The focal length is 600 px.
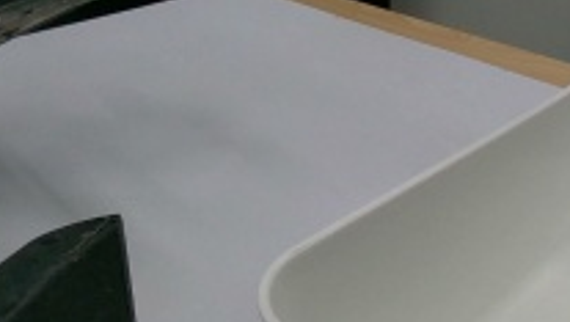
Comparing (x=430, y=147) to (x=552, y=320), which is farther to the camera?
(x=430, y=147)

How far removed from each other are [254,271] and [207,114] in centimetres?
18.8

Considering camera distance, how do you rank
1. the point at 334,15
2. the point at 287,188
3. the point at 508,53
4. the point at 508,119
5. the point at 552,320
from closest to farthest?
the point at 552,320 < the point at 287,188 < the point at 508,119 < the point at 508,53 < the point at 334,15

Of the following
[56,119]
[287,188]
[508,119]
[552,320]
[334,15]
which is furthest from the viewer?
[334,15]

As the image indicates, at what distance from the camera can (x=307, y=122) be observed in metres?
0.434

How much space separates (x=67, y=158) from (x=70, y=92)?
0.388 feet

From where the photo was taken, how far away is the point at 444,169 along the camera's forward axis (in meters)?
0.191

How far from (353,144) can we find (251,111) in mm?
94

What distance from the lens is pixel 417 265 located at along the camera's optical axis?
0.201 m

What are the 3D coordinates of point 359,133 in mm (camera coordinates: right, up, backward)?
(52, 19, -413)

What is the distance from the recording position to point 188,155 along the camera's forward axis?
408 mm

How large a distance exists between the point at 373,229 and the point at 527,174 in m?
0.089

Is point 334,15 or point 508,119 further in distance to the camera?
point 334,15

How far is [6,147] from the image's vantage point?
1.446ft

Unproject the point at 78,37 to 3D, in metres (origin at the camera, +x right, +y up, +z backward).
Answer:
(-0.205, 0.124, -0.643)

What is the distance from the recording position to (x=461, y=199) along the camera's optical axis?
204 mm

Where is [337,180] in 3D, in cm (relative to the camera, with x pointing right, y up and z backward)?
(3.2, -1.2, -36.3)

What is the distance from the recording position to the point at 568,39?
4.815 ft

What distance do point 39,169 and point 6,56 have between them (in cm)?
24.6

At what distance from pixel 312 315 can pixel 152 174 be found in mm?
237

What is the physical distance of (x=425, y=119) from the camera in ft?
1.380

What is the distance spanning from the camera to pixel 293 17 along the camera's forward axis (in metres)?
0.648

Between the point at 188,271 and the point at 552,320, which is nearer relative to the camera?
the point at 552,320
